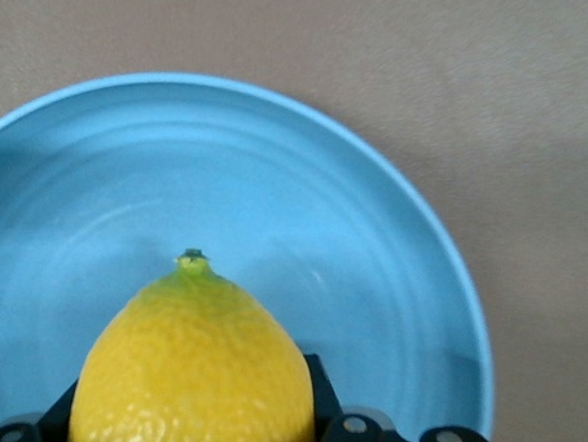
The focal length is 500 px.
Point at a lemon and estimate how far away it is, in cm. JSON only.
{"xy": [189, 390], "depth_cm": 10.7}
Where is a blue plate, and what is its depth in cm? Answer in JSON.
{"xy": [14, 267], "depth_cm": 16.9}
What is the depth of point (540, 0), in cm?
15.8
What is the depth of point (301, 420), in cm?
11.3
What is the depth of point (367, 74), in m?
0.17
